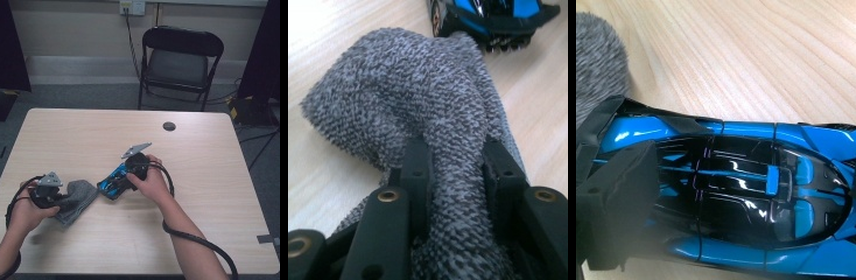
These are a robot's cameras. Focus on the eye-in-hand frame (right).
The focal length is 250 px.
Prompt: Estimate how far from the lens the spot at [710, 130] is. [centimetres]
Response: 11.3

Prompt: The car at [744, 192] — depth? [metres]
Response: 0.092

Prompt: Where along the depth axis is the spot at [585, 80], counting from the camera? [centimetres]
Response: 14.2

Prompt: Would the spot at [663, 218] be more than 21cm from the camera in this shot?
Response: no

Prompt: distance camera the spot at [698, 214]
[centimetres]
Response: 9.4

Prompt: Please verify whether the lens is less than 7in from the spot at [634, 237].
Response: yes

